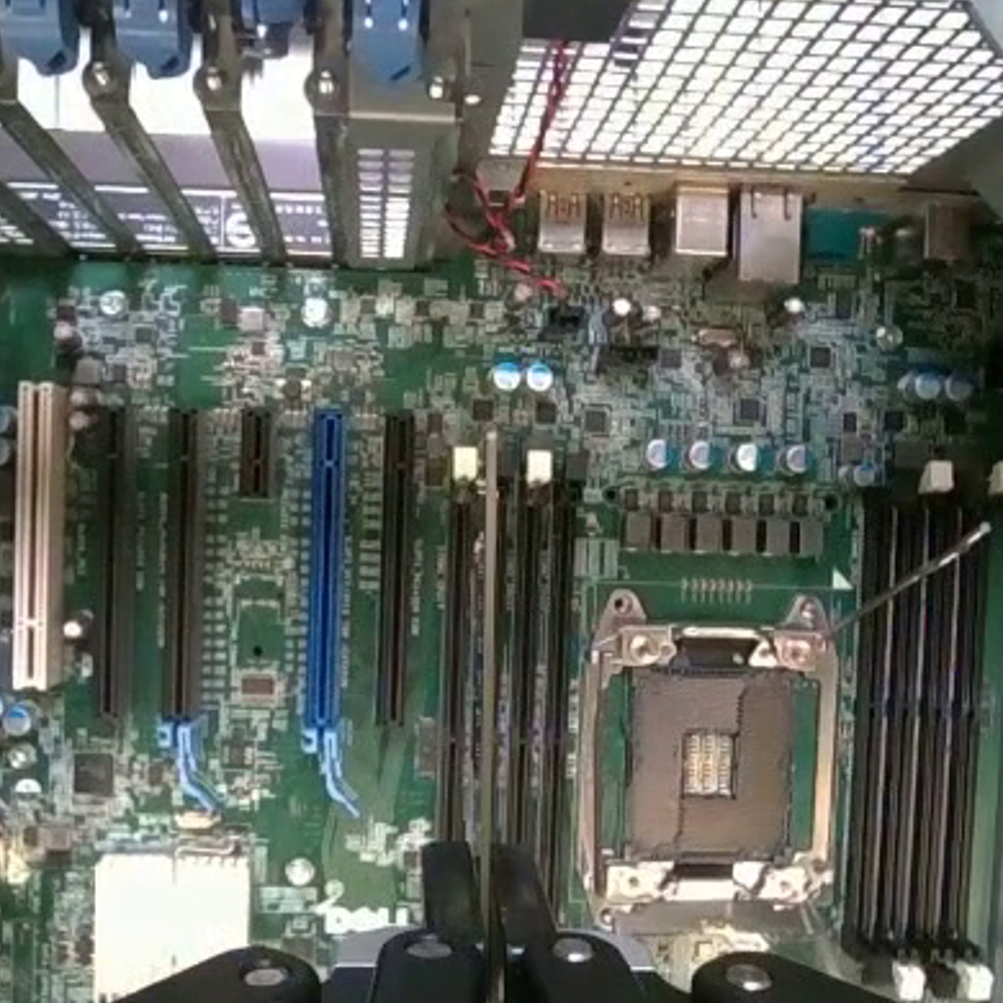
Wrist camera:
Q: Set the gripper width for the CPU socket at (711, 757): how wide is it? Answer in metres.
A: 0.077 m
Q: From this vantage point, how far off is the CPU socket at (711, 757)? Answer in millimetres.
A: 301 mm
